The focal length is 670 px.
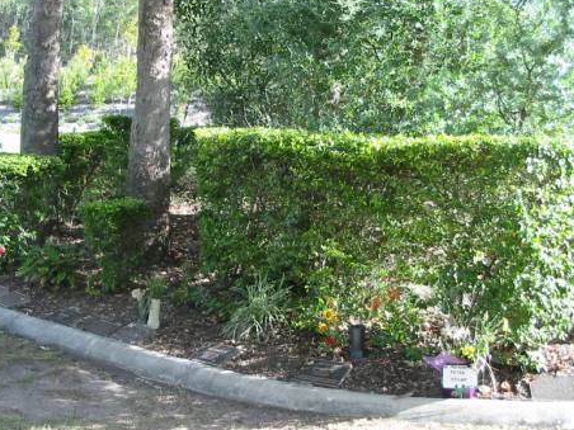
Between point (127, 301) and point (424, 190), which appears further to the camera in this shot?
point (127, 301)

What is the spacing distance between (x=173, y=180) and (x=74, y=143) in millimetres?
1470

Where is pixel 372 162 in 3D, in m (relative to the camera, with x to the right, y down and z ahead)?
(0.62, -0.38, 4.85)

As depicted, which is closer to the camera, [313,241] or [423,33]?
[313,241]

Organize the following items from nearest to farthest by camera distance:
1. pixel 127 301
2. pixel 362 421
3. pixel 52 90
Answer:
pixel 362 421 → pixel 127 301 → pixel 52 90

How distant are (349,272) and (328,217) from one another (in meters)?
0.45

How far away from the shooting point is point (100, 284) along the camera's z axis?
260 inches

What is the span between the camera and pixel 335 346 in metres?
5.01

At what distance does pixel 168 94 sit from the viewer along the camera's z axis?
692 centimetres

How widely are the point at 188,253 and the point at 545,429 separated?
13.9 feet

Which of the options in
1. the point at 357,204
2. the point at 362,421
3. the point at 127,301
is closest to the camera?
the point at 362,421

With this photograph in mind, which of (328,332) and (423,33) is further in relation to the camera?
(423,33)

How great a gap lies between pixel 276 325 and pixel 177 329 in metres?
0.89

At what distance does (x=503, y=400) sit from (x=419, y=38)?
4.28 m

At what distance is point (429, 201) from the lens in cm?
473

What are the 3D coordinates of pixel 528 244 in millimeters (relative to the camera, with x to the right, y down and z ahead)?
(1528, 185, 4244)

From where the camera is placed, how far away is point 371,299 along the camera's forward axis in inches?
198

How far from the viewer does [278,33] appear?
7.50 meters

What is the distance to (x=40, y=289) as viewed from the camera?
678 centimetres

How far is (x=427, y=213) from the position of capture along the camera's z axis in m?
4.75

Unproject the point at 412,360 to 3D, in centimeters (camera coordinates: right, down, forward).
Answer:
(89, 104, 477)

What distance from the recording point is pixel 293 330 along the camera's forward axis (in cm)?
539

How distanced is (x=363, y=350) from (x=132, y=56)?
1871 inches
